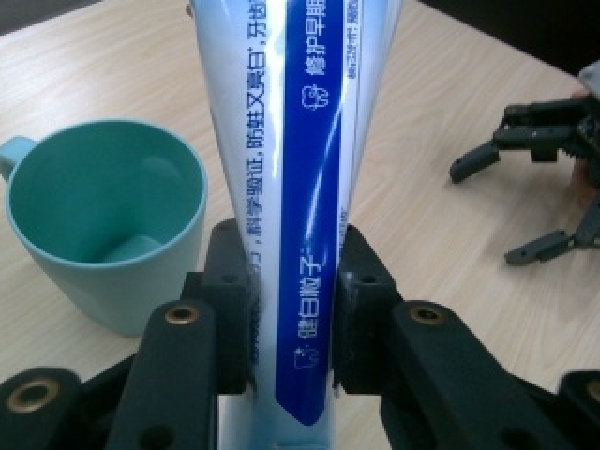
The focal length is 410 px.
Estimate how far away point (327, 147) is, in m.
0.080
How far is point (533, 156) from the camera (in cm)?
32.6
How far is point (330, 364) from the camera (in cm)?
8.8
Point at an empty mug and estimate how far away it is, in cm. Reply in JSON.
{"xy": [104, 220], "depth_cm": 24.9}
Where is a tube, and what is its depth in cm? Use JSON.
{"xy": [297, 188], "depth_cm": 8.1}
